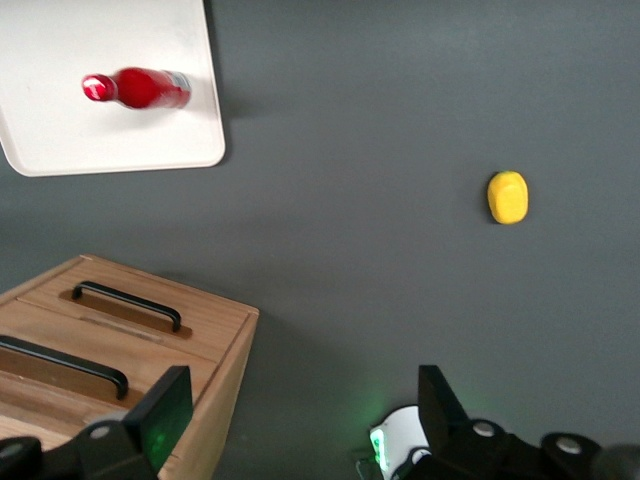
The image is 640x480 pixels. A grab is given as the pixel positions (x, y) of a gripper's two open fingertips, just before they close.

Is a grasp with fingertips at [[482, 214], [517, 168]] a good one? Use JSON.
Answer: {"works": true}

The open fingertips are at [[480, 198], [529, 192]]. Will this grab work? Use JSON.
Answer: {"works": true}

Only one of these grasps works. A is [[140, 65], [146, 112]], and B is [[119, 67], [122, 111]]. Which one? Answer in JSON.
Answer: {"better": "B", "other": "misses"}

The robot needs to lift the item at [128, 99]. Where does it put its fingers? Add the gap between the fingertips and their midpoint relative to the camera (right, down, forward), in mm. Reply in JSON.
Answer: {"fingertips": [[115, 64], [122, 111]], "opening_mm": 50, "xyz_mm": [-234, -173, 435]}

